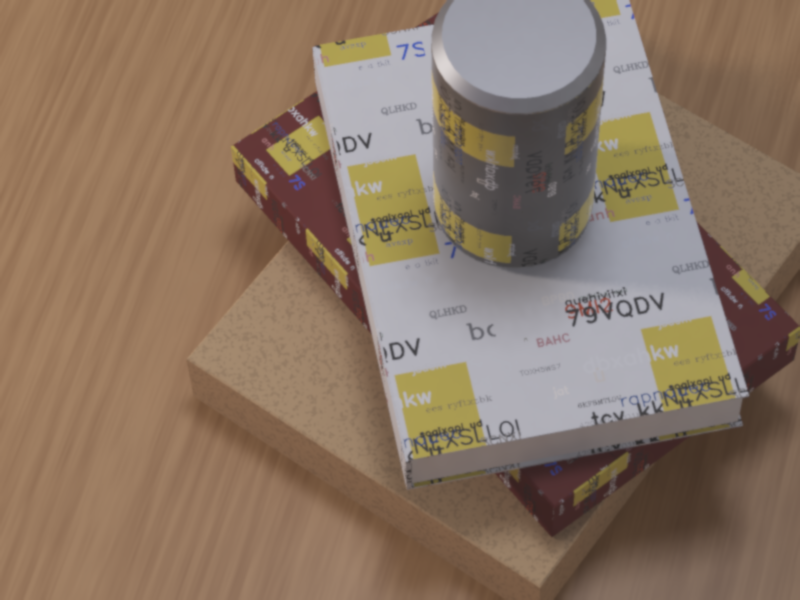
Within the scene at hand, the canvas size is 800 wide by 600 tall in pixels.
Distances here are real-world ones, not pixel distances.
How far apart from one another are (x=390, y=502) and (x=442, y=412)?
7.3cm

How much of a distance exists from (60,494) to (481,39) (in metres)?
0.294

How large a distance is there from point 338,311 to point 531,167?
0.159 m

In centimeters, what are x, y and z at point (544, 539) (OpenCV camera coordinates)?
(5.9, 9.9, 106.6)

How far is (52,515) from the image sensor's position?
111.6cm

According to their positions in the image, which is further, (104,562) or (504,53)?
(104,562)

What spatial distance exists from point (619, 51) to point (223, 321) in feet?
0.678

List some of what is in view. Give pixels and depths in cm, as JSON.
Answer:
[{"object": "can", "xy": [516, 125], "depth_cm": 96.8}]

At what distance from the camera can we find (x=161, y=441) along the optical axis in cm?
113.2

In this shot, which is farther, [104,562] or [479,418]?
[104,562]

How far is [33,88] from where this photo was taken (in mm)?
1226

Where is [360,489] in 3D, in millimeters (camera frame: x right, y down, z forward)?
(-17, 80, 1100)

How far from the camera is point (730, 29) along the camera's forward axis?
1.235 meters

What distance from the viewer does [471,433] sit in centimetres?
102.8

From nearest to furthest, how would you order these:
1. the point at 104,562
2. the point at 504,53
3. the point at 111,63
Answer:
the point at 504,53 < the point at 104,562 < the point at 111,63

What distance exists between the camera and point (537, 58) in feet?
3.177

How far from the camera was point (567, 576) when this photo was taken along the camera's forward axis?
3.579 feet

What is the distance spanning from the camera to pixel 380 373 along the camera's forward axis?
110.6 centimetres
